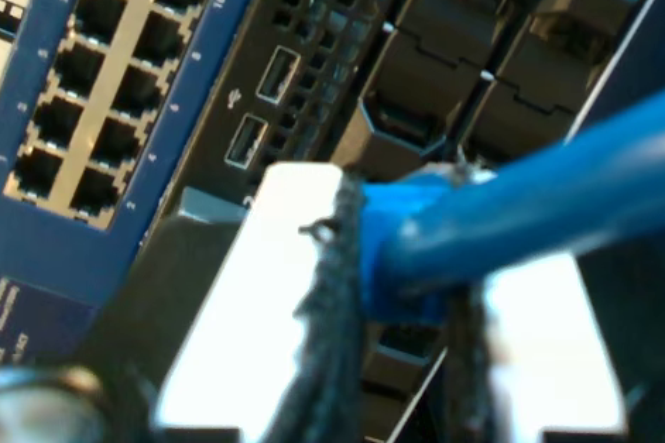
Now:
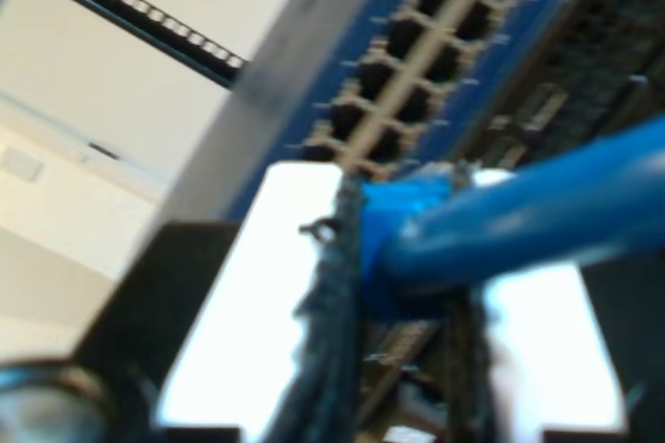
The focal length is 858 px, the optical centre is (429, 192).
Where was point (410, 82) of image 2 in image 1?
[124, 66]
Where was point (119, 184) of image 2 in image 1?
hidden
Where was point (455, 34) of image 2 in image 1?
[161, 2]
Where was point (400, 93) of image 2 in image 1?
[116, 81]
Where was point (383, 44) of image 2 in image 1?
[81, 24]
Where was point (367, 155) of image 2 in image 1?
[95, 154]
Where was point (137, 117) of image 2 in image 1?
hidden
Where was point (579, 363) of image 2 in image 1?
on the gripper
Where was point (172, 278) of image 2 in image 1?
on the gripper
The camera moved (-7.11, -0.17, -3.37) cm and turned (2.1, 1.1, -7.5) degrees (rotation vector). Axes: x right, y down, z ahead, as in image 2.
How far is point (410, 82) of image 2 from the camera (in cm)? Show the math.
Same point in image 1: (124, 66)
Lens distortion: small
Corrected for the turn = (124, 66) rotated by (-2.1, -1.1, 7.5) degrees = (124, 57)
Parallax in x = 124 - 410 = -286 px
Pixels from centre = 124 - 429 = -305 px
Depth = (focal length × move right - pixels from centre × move ahead) / parallax = (858 × (-7.11) - (-305) × (-3.37)) / (-286) = (-6100.38 - 1027.85) / (-286) = -7128.23 / (-286) = 24.9 cm
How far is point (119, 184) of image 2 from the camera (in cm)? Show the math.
Same point in image 1: hidden, so can't triangulate
Depth by eye ≈ 314.3 cm
